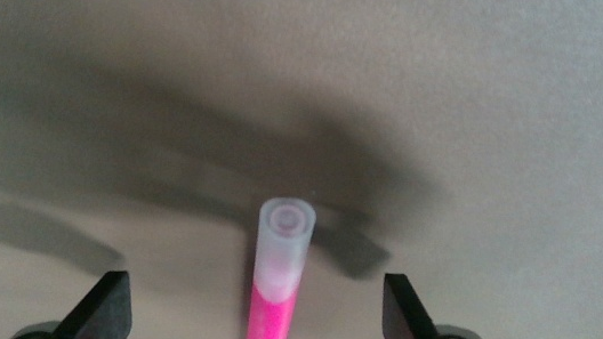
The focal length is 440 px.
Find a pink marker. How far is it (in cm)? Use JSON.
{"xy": [287, 220], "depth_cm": 12.2}
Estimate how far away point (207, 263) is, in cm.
14.8
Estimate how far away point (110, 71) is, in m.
0.096
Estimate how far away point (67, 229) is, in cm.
13.7
